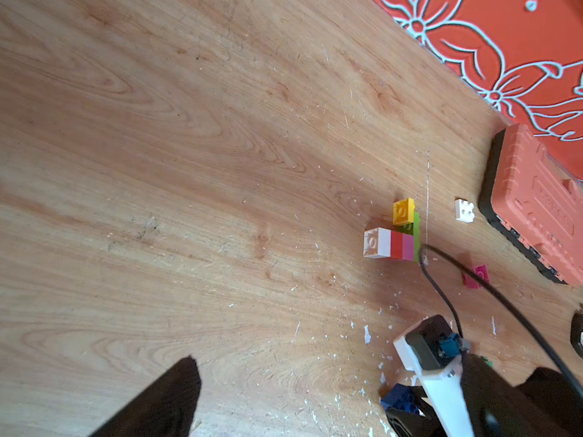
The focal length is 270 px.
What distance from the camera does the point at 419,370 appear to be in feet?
0.72

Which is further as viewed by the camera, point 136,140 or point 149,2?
point 149,2

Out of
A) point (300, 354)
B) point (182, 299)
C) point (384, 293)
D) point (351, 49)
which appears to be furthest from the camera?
point (351, 49)

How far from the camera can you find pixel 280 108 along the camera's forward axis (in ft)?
1.11

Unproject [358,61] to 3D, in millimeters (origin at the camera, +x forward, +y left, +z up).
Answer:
(400, -105, 225)

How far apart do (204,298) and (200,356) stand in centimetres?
4.8

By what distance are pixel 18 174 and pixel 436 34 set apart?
60.7cm

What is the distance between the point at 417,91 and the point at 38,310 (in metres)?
0.53

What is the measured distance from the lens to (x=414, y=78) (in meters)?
0.44

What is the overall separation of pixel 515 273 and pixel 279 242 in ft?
1.48

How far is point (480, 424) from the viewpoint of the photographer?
2.99 inches

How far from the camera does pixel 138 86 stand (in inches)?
11.32

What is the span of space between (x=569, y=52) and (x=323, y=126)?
1.582ft

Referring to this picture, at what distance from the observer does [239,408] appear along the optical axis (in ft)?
0.86

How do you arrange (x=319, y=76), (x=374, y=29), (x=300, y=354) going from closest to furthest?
(x=300, y=354)
(x=319, y=76)
(x=374, y=29)

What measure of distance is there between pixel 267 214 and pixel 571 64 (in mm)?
614

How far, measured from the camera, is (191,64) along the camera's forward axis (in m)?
0.31

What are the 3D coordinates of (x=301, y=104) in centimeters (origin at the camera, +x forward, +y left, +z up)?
(35.0, -1.5, 13.9)

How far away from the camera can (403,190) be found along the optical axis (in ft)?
1.26

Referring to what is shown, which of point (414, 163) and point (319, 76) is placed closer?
point (319, 76)

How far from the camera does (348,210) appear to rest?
345 mm

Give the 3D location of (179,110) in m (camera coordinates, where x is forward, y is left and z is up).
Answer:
(0.296, 0.113, 0.105)

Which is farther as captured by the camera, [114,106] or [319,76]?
[319,76]
